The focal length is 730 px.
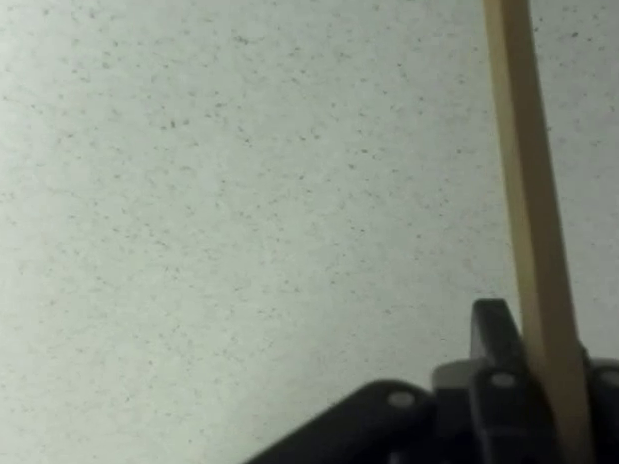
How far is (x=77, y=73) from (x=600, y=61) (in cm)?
22.4

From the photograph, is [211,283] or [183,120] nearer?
[183,120]

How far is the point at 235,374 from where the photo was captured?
1.420ft

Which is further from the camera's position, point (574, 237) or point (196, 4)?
point (574, 237)

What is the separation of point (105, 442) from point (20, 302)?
12.3 cm

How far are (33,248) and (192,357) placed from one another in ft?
0.35

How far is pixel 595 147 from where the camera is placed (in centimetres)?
34.5

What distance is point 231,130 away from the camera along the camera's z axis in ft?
1.09

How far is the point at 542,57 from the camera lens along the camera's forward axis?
31.6 cm

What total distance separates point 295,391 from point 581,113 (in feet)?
0.76

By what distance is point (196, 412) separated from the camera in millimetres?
452

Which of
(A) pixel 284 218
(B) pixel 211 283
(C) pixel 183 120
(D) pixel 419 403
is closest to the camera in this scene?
(D) pixel 419 403

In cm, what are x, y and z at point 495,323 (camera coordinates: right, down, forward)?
(3.9, 1.9, 15.0)

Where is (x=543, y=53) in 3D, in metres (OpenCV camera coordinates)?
(0.102, -0.078, 0.315)

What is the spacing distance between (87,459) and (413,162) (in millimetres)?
288

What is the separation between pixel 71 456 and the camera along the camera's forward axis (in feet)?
1.54

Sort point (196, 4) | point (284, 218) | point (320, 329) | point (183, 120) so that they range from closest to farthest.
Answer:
point (196, 4), point (183, 120), point (284, 218), point (320, 329)

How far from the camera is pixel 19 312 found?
0.39 metres

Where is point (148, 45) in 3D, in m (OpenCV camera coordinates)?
(-0.064, -0.075, 0.307)

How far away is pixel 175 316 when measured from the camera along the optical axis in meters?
0.40

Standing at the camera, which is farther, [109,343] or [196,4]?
[109,343]

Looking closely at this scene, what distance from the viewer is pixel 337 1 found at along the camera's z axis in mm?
298

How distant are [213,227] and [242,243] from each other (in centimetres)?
1.7
